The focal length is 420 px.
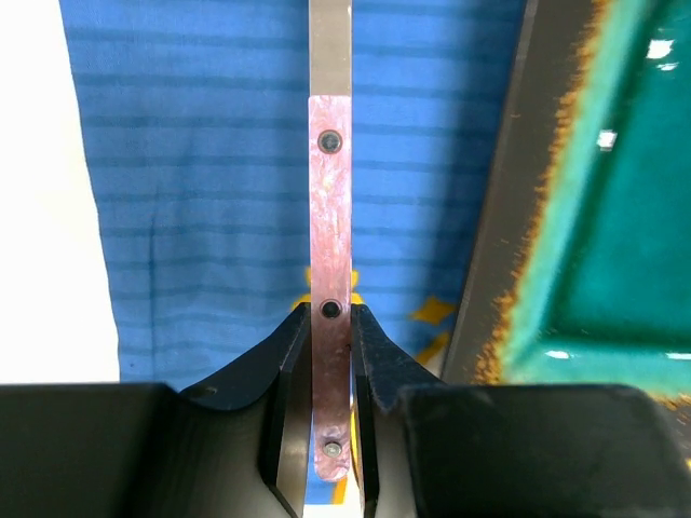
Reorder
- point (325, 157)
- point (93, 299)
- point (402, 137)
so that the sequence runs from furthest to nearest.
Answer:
point (93, 299) > point (402, 137) > point (325, 157)

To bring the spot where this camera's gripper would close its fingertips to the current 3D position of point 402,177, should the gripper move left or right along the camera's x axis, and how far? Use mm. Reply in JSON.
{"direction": "right", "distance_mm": 24}

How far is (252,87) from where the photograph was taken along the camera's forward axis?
0.125 metres

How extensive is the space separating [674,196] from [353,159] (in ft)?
0.357

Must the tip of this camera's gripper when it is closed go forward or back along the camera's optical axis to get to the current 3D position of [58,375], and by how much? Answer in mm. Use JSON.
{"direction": "forward", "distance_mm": 21}

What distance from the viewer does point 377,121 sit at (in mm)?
133

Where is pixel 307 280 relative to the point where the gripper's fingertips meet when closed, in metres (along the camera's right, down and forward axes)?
(-0.009, -0.011, 0.004)

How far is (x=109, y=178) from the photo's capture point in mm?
131

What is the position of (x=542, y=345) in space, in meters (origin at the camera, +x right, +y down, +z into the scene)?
(0.073, 0.030, 0.159)

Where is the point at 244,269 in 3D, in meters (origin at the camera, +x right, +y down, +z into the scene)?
(-0.037, 0.001, 0.149)

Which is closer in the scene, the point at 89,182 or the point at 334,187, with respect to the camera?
the point at 334,187

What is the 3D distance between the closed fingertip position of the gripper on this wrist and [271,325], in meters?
0.026

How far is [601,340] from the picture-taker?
161mm

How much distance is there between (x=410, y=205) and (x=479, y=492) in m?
0.123

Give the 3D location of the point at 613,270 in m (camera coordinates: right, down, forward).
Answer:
(0.095, 0.002, 0.150)

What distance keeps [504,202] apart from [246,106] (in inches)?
3.31

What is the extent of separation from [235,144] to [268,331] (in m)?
0.069

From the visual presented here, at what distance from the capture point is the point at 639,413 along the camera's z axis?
0.032 meters

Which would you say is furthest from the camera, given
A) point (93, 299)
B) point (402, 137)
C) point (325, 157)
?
point (93, 299)

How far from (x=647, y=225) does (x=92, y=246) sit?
0.196 meters

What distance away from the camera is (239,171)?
135 millimetres

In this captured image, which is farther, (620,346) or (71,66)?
(620,346)

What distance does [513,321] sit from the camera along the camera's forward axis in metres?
0.150

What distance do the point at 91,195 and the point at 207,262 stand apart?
46 mm

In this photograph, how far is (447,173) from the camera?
0.464 ft

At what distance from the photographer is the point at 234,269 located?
0.149 metres
